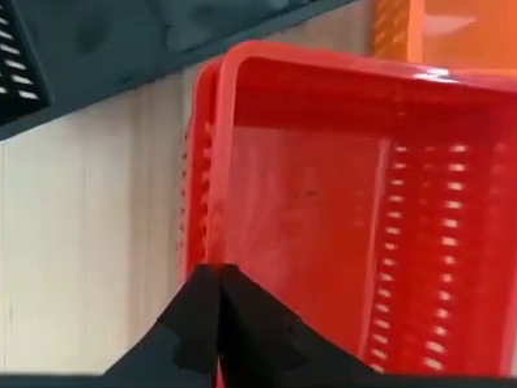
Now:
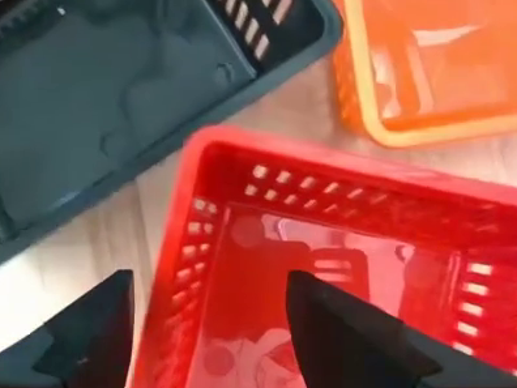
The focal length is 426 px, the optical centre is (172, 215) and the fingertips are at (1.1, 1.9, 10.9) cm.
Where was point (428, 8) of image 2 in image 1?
out of view
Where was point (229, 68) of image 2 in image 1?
out of view
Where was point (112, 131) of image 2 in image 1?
[170, 24]
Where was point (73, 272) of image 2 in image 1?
[114, 145]
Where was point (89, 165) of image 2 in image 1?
[143, 51]
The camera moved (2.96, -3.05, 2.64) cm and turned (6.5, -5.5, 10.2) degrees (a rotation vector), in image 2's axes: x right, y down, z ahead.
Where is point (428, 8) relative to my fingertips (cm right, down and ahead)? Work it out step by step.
Same point in image 1: out of view, so can't triangulate
Depth ≈ 16.1 cm
Right of the camera ≈ 9.9 cm
Down from the camera ≈ -7.9 cm
Offset = (right, down, depth) - fingertips = (9.9, -7.9, 16.1) - (1.1, 1.9, 10.9) = (8.8, -9.8, 5.2) cm
If I closed now, would that point be between the fingertips? no
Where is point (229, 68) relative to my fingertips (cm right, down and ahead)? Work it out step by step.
Same point in image 1: out of view, so can't triangulate
Depth ≈ 17.0 cm
Right of the camera = (x - centre x) · depth / focal length = (229 - 172) · 17.0 / 426 = 2.3 cm
Down from the camera = (y - centre y) · depth / focal length = (68 - 215) · 17.0 / 426 = -5.9 cm
Offset = (right, down, depth) - fingertips = (2.3, -5.9, 17.0) - (1.1, 1.9, 10.9) = (1.2, -7.8, 6.1) cm
If I closed now, would that point be between the fingertips? no
